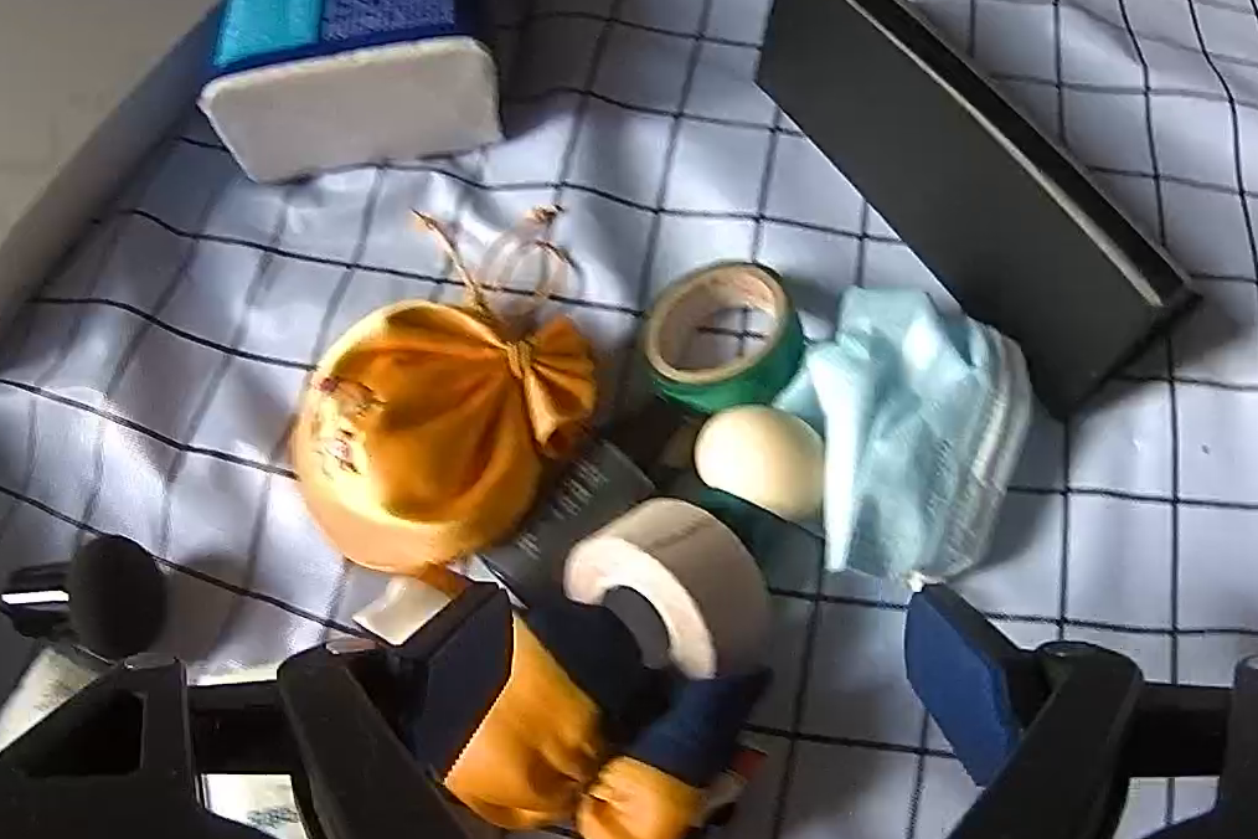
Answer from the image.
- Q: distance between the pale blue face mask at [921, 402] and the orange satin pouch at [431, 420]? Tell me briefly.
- I'd say 13.0 cm.
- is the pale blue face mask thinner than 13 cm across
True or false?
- true
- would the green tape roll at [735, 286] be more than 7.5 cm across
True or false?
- false
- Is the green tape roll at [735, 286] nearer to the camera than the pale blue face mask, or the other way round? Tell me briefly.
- Should be the pale blue face mask.
